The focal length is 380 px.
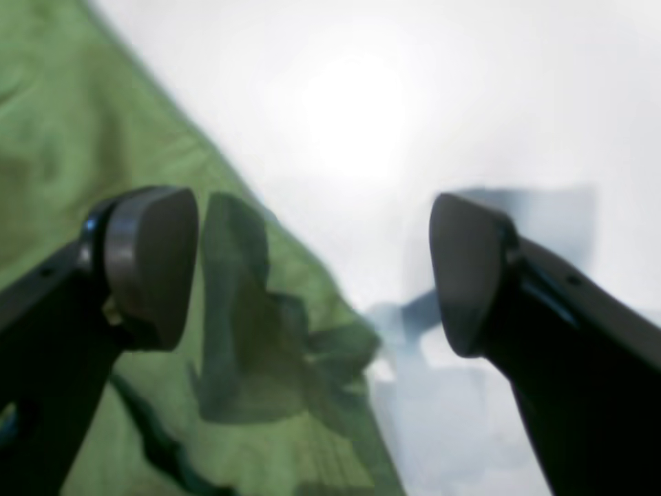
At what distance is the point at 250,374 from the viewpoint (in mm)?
155

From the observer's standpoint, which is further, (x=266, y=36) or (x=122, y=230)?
(x=266, y=36)

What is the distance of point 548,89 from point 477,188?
3.5cm

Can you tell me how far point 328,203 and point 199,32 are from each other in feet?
0.26

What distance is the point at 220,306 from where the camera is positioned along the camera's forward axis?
0.15 m

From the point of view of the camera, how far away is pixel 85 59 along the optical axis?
14.7 cm

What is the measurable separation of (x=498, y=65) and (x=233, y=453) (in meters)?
0.18

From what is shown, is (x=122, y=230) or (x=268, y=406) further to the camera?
(x=268, y=406)

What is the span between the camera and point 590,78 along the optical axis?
117mm

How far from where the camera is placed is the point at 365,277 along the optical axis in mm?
142

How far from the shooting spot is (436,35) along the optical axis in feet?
0.40

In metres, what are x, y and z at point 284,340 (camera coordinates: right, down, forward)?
(-0.019, 0.037, 0.151)

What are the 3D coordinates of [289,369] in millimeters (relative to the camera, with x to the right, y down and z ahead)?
(-17, 49, 153)

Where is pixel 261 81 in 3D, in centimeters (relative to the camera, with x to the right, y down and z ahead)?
(-2.5, -6.0, 13.6)

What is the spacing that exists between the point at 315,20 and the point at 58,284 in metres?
0.11

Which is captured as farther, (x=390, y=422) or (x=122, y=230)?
(x=390, y=422)

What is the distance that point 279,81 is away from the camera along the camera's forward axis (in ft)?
0.44

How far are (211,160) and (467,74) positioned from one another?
96mm

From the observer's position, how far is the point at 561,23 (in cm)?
11.6

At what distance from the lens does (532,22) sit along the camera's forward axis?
117 mm

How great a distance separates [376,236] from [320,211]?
0.90 inches
